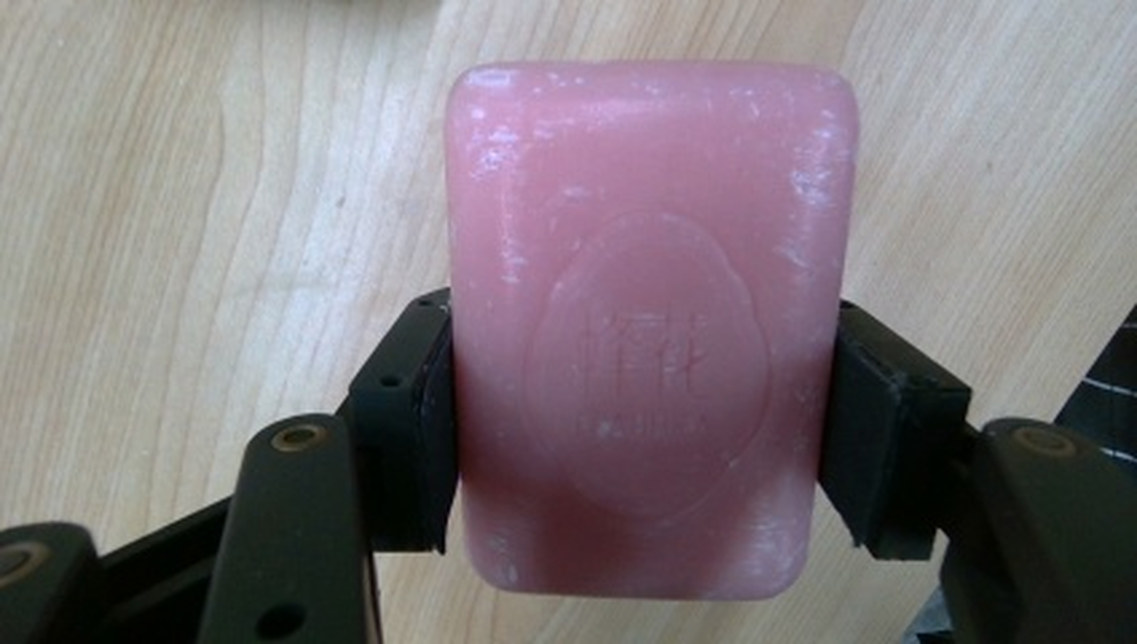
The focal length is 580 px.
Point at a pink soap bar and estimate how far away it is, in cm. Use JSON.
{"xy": [650, 178], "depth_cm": 6.4}
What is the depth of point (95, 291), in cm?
15.9
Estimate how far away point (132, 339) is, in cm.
16.3
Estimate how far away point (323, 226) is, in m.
0.16
